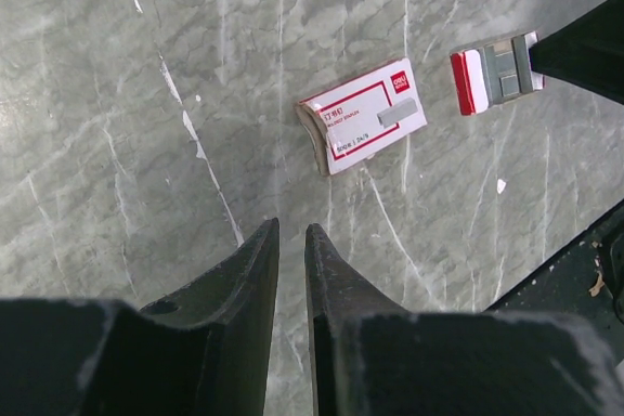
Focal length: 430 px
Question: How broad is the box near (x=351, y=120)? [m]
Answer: Around 0.038 metres

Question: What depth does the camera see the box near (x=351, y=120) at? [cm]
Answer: Around 21.3 centimetres

